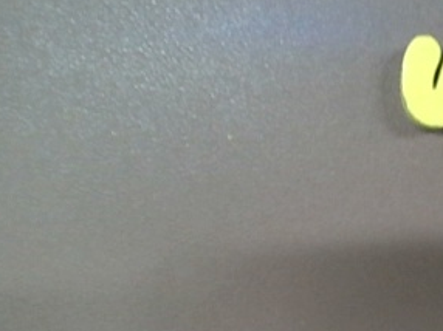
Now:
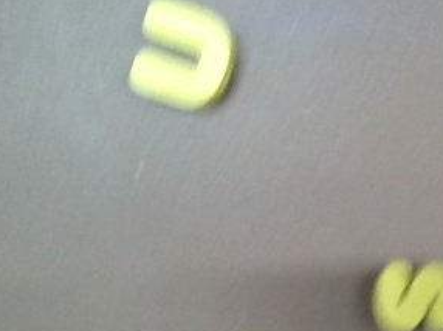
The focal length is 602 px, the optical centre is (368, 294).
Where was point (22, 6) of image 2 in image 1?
out of view
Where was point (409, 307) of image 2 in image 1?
out of view
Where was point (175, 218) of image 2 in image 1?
[139, 0]
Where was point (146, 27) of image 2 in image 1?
out of view
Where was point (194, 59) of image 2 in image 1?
out of view
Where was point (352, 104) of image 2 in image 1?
out of view
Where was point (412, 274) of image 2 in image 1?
out of view
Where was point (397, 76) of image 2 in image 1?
out of view
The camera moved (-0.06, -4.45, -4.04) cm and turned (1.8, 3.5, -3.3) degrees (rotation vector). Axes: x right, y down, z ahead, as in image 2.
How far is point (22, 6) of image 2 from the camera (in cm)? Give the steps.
Match in image 1: out of view, so can't triangulate
Depth by eye: about 16.4 cm
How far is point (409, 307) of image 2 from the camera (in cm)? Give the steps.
Match in image 1: out of view, so can't triangulate
Depth by eye: about 17.7 cm
